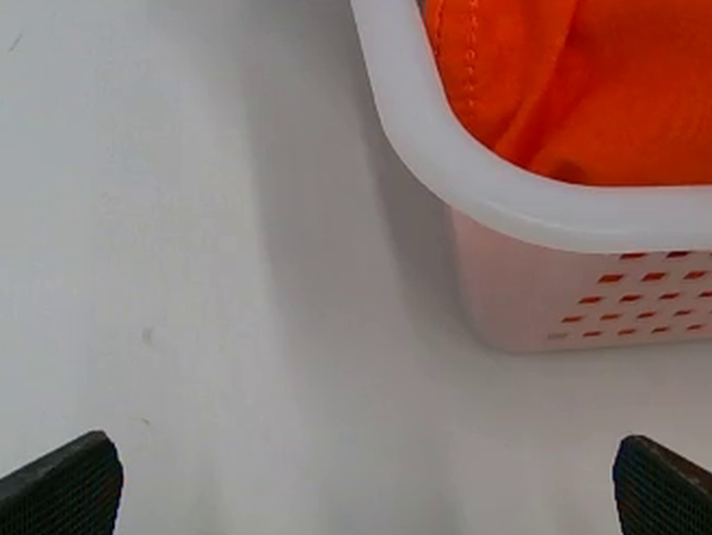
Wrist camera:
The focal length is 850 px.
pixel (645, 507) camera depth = 13cm
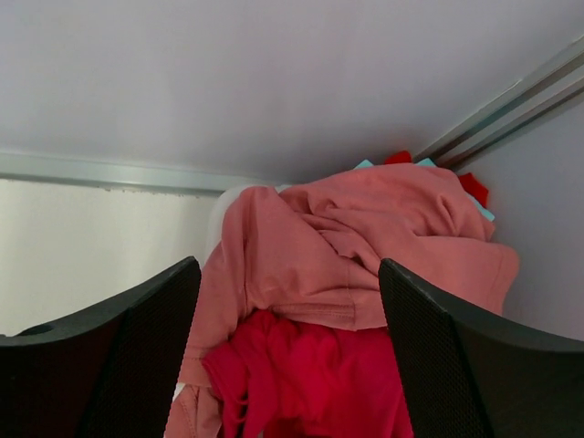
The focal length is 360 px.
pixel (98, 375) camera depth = 7cm
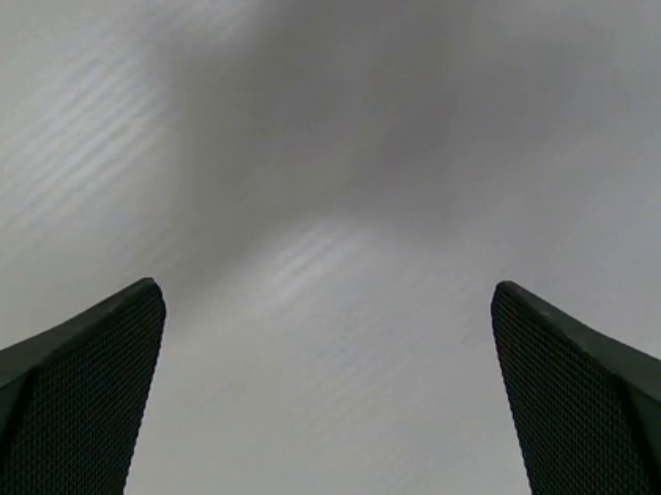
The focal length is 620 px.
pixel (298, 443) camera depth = 23cm
